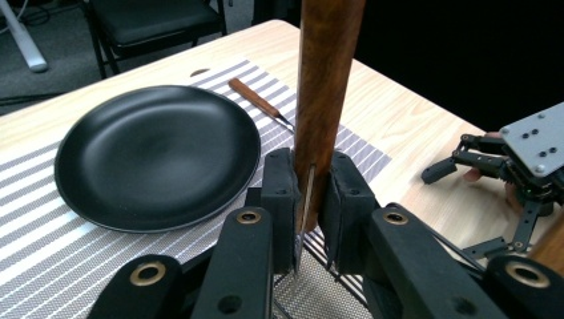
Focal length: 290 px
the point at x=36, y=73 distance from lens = 53.9 in.
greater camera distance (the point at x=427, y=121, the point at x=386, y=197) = The point at x=427, y=121.
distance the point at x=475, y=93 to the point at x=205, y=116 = 28.5 in.
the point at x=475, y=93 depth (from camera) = 29.5 in.
